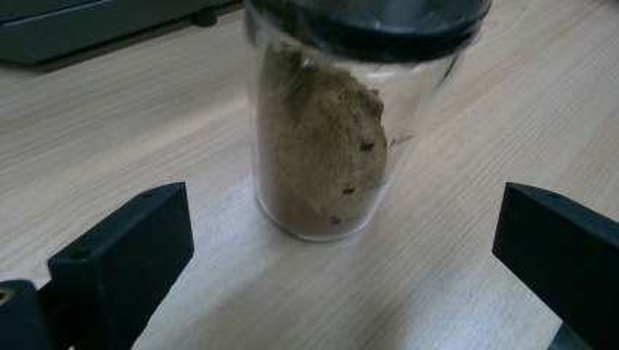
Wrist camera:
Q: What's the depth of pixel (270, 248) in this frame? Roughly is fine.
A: About 14 centimeters.
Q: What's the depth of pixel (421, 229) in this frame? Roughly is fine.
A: About 15 centimeters.
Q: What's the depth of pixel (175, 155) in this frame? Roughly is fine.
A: About 16 centimeters.
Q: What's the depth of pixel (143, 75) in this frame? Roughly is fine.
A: About 20 centimeters.
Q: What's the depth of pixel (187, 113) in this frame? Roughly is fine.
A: About 18 centimeters.
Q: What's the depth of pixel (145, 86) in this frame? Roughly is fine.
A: About 19 centimeters.
